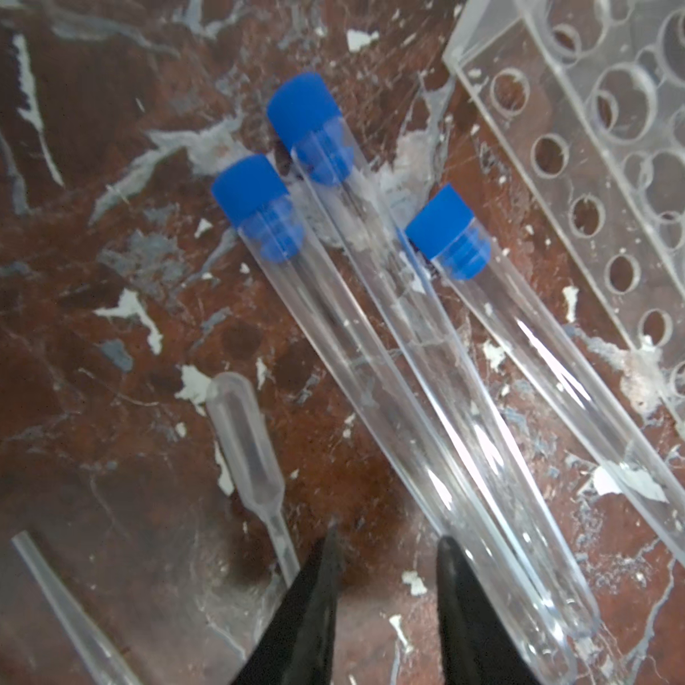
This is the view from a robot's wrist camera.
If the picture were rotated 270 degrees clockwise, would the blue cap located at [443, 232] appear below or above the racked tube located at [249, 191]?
above

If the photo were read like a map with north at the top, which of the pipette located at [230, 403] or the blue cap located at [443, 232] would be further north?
the blue cap

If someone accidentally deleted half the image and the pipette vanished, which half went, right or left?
left

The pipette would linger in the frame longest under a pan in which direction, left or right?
left

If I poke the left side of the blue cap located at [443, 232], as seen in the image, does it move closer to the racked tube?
no

